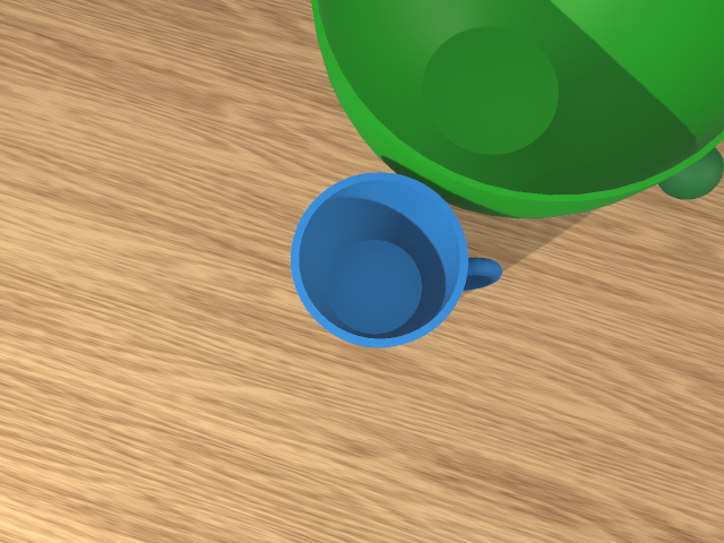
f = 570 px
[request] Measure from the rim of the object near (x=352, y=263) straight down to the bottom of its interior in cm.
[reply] 11.5 cm.
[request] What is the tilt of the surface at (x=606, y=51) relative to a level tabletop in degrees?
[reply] 46 degrees.
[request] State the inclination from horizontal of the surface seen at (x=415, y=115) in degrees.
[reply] 36 degrees.
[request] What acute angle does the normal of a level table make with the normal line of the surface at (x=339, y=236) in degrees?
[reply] 84 degrees.
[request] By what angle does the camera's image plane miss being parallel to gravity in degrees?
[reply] 81 degrees.
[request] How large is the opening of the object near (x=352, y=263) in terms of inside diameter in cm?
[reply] 8.3 cm.
